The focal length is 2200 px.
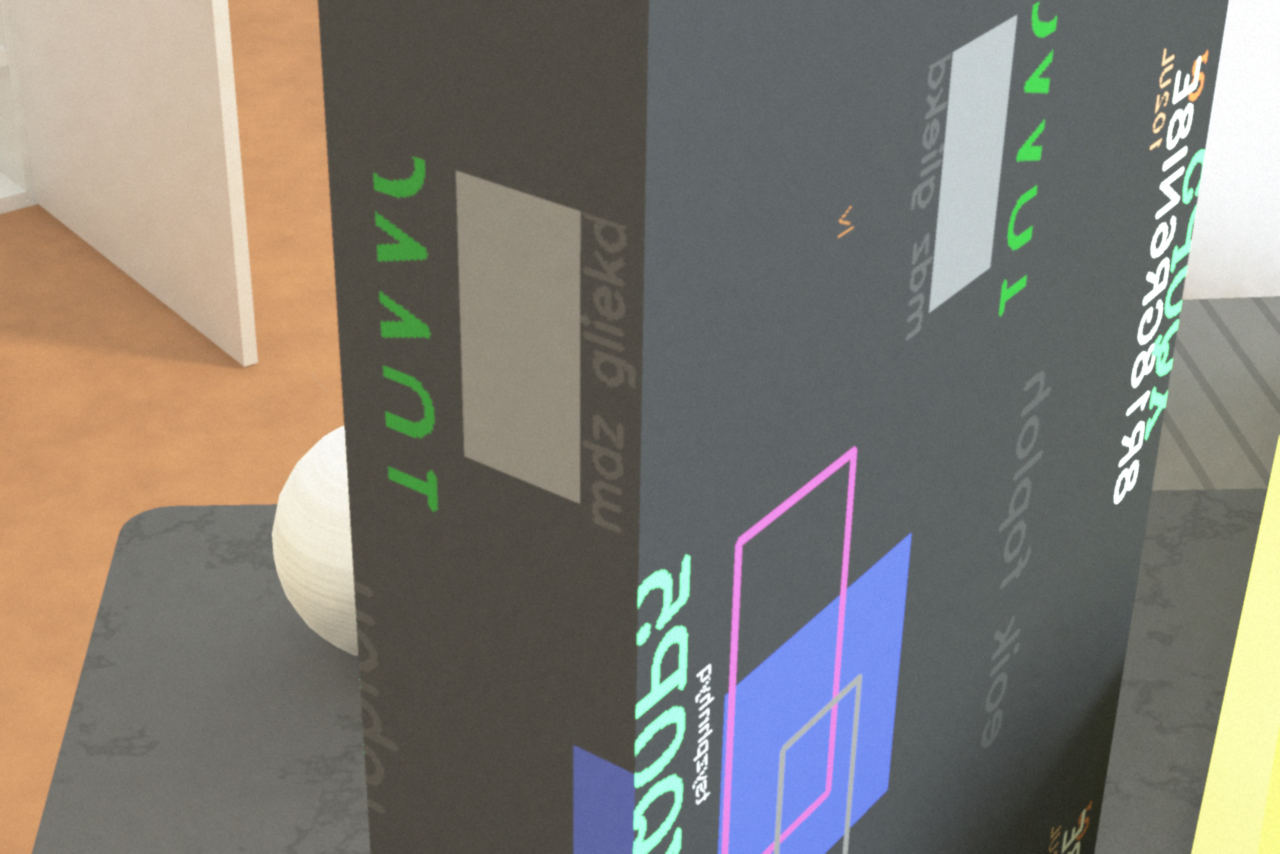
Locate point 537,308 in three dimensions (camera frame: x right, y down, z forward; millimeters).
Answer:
(-14, -16, 292)

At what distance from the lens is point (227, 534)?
65.1 cm

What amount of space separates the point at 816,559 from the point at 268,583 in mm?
313

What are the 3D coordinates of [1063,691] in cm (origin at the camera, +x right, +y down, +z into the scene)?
(9.1, 5.7, 47.3)

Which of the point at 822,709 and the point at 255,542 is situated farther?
the point at 255,542

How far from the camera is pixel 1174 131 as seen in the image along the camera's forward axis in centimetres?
42.0

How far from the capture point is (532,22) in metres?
0.272

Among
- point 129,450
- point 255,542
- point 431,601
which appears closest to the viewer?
point 431,601

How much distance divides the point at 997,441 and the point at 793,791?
0.075 meters

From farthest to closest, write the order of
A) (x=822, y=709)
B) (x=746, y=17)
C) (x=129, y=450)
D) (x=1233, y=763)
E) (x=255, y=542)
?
(x=129, y=450)
(x=255, y=542)
(x=1233, y=763)
(x=822, y=709)
(x=746, y=17)

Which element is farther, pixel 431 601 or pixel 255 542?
pixel 255 542

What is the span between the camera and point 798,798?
0.372 m

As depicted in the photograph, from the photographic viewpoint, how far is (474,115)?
28.5 cm

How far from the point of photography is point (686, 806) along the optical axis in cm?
33.7

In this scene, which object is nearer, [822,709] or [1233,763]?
[822,709]

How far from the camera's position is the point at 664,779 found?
1.077 ft

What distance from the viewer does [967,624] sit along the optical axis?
41.2cm

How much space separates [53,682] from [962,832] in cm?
124.6

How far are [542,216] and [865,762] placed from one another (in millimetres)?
148

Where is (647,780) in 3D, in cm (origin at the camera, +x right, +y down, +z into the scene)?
(0.1, 5.2, 32.4)

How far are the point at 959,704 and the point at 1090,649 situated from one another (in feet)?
0.222

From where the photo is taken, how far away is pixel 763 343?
0.311 metres

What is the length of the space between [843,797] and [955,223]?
0.348 ft
